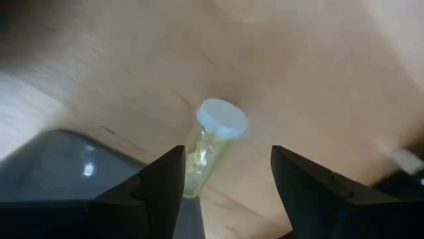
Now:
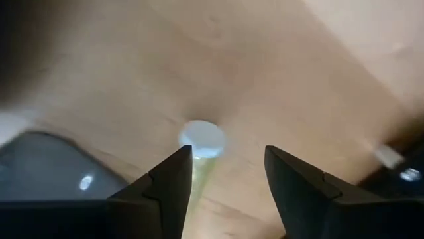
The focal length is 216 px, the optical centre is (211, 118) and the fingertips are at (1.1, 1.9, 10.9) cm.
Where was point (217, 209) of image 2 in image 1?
[221, 201]
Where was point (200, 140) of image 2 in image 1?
[221, 119]
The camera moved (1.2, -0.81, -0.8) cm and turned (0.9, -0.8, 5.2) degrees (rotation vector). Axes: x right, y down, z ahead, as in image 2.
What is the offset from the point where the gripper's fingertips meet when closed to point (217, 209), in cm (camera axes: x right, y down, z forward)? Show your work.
Match in image 1: (221, 201)
Lens distortion: small
With the camera's turn undone = (221, 201) rotated by (-0.9, 0.8, -5.2) degrees = (232, 204)
Parallax in x = 232 - 217 = 15 px
Pixels from centre = 232 - 211 = 21 px
Depth = (focal length · move right - pixels from centre · move ahead) / parallax = (216 · 1.2 - 21 · (-0.8)) / 15 = (259.2 - (-16.8)) / 15 = 276 / 15 = 18.4 cm
Right of the camera = (x - centre x) · depth / focal length = (217 - 211) · 18.4 / 216 = 0.5 cm
Down from the camera = (y - centre y) · depth / focal length = (209 - 118) · 18.4 / 216 = 7.8 cm
Offset = (right, down, depth) - fingertips = (0.5, 7.8, 18.4) - (1.1, 1.9, 10.9) = (-0.6, 5.9, 7.5) cm
Between the fingers? no
